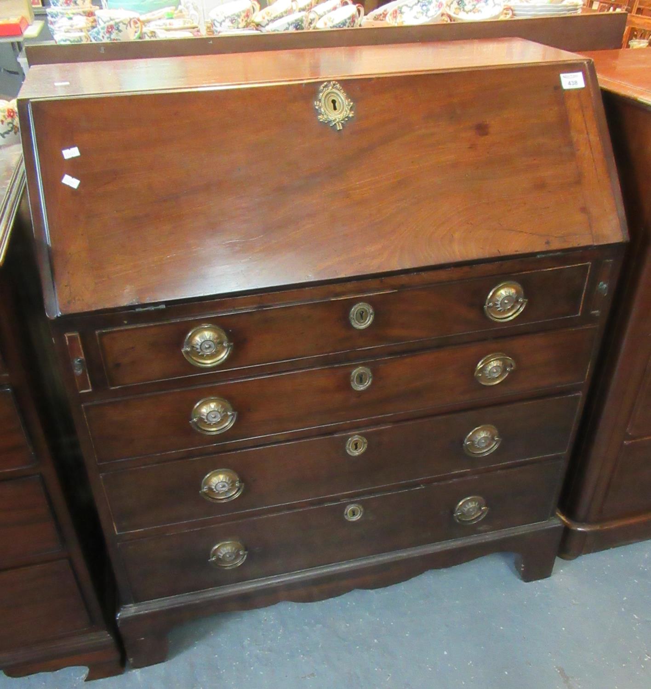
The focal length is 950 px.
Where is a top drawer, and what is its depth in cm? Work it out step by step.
Location: (339, 325)
Edges: (105, 359), (584, 287)
Span in the image = √((584 - 105)² + (359 - 287)²) = 484 px
True span ≈ 77.6 cm
Depth = focal length × true span / span in the image = 950 × 77.6 / 484 = 152.3 cm
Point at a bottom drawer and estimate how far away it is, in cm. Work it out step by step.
Location: (337, 532)
Edges: (130, 573), (558, 483)
Span in the image = √((558 - 130)² + (573 - 483)²) = 437 px
True span ≈ 81.8 cm
Depth = focal length × true span / span in the image = 950 × 81.8 / 437 = 177.8 cm
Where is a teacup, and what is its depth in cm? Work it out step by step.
Location: (117, 26)
Edges: (89, 31), (142, 24)
Span in the image = √((142 - 89)² + (31 - 24)²) = 53 px
True span ≈ 10.4 cm
Depth = focal length × true span / span in the image = 950 × 10.4 / 53 = 186.4 cm
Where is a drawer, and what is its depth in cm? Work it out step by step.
Location: (332, 393)
Edges: (91, 435), (591, 348)
Span in the image = √((591 - 91)² + (435 - 348)²) = 508 px
True span ≈ 85.4 cm
Depth = focal length × true span / span in the image = 950 × 85.4 / 508 = 159.7 cm
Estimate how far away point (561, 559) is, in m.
2.043
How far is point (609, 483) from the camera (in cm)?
193.9
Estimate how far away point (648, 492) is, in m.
1.989
